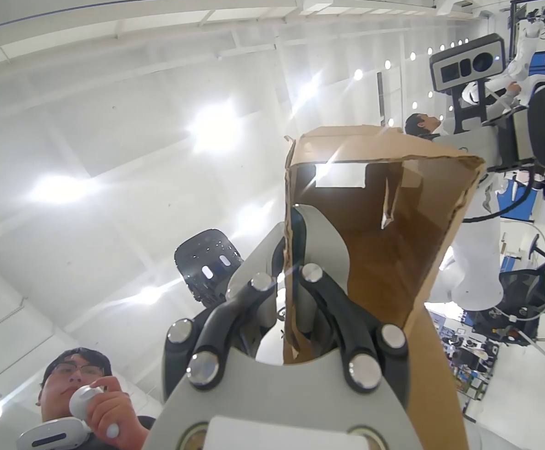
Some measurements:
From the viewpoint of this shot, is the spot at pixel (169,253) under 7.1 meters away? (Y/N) Y
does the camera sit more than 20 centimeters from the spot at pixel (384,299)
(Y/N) N
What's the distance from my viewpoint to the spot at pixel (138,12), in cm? 214.0 centimeters
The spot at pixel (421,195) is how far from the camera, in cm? 13.4 centimeters
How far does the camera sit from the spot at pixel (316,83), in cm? 395.2 centimeters
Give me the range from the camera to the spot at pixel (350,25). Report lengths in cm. 402.5 centimeters
